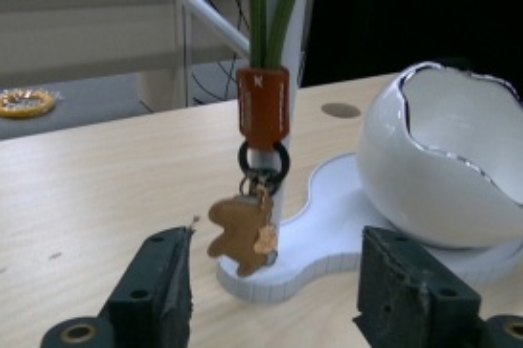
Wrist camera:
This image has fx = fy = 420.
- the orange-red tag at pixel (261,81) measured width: 0.022 metres.
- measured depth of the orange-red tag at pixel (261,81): 0.180 metres.
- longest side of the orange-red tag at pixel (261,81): 0.037 metres.
